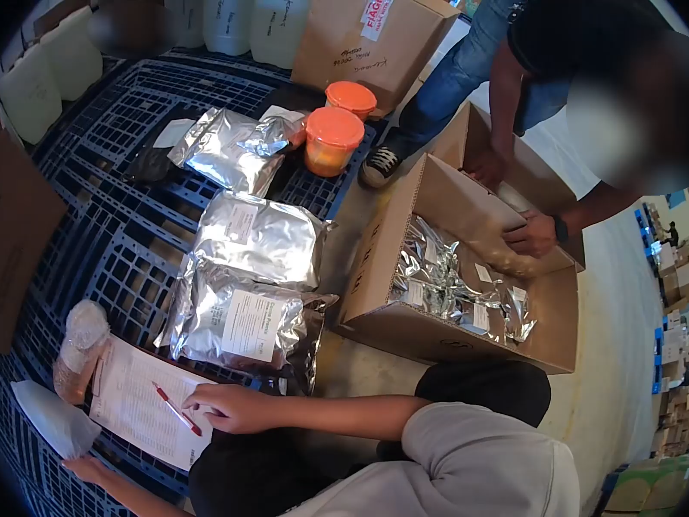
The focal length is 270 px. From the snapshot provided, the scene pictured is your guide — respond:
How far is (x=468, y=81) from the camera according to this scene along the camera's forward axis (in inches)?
22.74

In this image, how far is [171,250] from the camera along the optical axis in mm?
633

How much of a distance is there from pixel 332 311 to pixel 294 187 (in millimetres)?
322

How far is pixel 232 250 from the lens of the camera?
44.2 centimetres

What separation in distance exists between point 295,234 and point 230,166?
21.5 cm

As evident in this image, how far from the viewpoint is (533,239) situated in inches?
17.96

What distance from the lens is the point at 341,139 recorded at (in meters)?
0.57

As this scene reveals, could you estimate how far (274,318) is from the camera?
38.3 centimetres

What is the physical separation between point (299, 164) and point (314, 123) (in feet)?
0.43

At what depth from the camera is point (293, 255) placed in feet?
1.53

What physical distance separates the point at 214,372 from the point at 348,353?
353 millimetres

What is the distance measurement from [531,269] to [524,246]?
0.23 m

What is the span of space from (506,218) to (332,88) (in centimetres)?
53.3

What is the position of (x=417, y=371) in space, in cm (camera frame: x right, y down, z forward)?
(20.5, 31.8, 68.0)

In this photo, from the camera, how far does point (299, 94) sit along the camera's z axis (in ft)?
2.48

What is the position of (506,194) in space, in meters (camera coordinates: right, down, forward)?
(0.546, -0.218, 0.760)

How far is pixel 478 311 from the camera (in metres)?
0.54

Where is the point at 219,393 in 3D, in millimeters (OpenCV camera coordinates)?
(-165, 176, 288)
